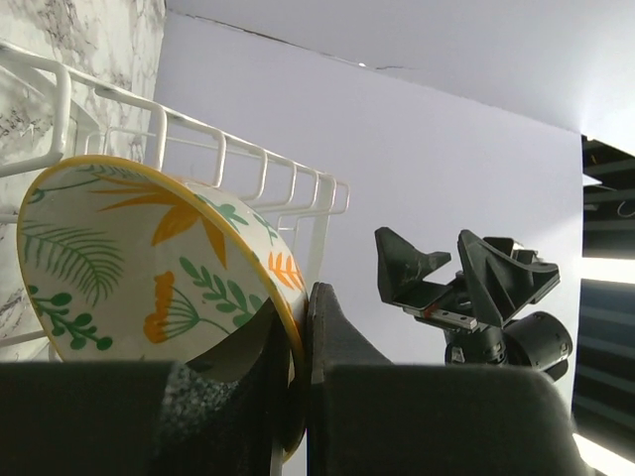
- fingertip-to-rack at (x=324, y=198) distance: 23.8 centimeters
